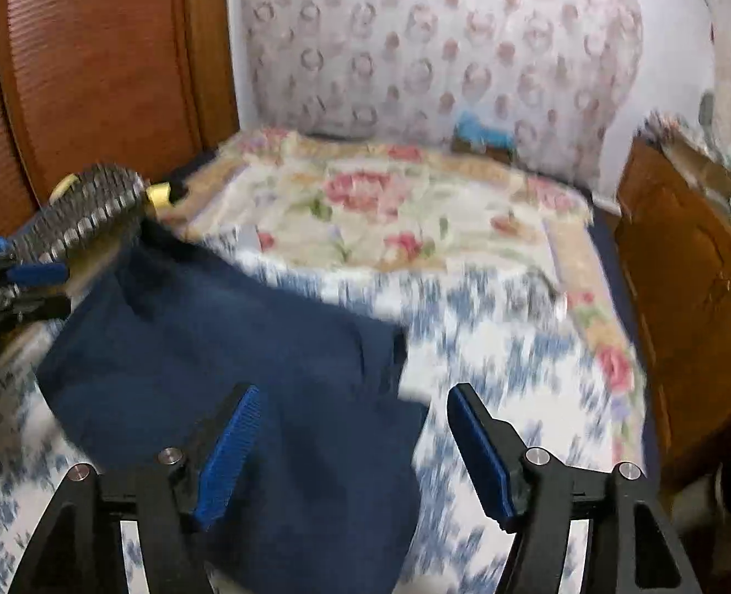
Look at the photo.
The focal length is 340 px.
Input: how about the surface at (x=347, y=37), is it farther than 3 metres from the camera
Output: Nope
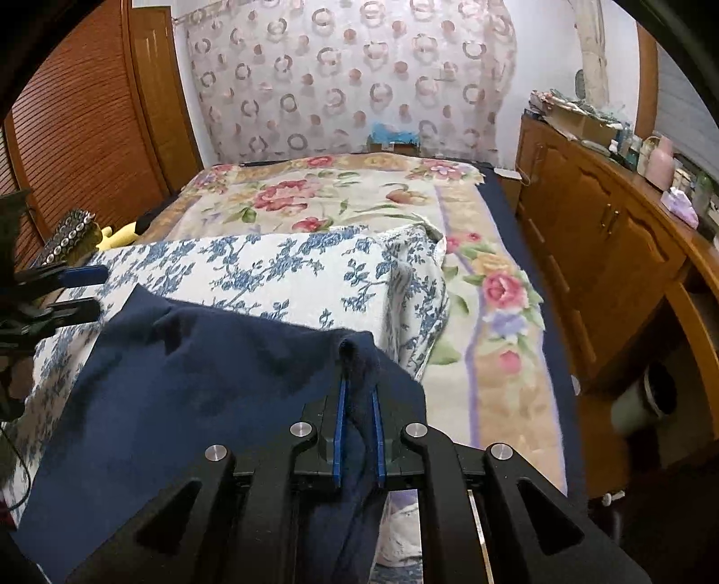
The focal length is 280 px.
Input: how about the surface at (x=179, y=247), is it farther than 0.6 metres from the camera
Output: Nope
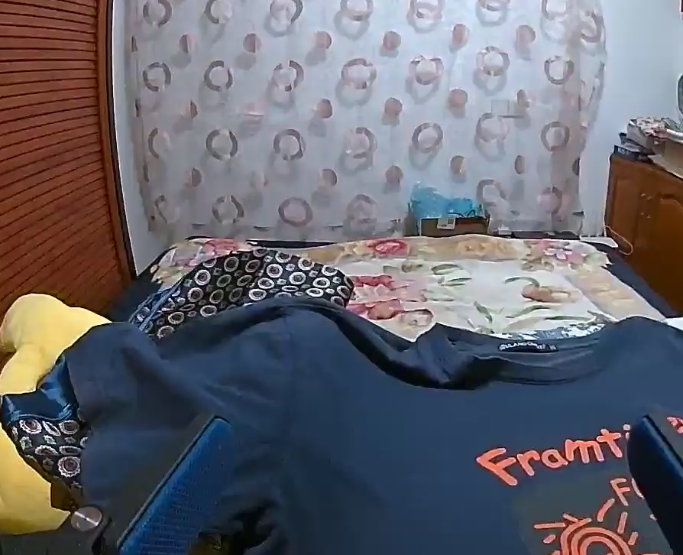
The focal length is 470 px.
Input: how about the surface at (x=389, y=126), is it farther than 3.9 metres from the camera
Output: Nope
